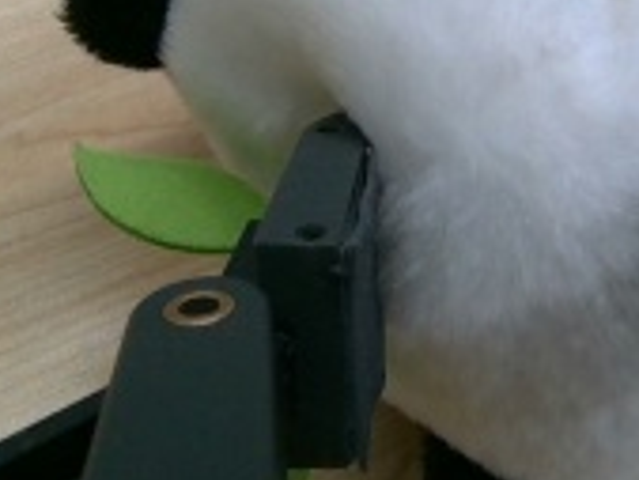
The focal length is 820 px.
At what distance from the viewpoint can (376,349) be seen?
0.311 feet

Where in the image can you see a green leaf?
[164, 198]

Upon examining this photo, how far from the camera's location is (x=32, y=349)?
0.516 ft

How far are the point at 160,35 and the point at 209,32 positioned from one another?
0.030m

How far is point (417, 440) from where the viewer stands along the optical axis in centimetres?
15.8

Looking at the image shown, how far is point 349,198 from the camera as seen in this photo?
0.276 ft

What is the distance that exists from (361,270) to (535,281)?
0.024 m

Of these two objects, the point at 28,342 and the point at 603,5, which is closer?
the point at 603,5

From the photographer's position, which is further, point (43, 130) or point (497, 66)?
point (43, 130)

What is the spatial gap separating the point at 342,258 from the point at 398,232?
2.3cm

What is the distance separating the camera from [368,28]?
0.105 m

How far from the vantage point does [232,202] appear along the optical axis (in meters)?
0.162

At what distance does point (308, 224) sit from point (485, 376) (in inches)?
1.42

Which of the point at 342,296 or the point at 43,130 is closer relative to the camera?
the point at 342,296

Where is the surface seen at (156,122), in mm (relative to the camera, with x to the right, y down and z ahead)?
(-34, -26, 184)

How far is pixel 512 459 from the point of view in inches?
4.62

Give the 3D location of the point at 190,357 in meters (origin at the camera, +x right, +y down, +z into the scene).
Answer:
(-0.010, 0.009, 0.069)

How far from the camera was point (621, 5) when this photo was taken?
0.098 meters
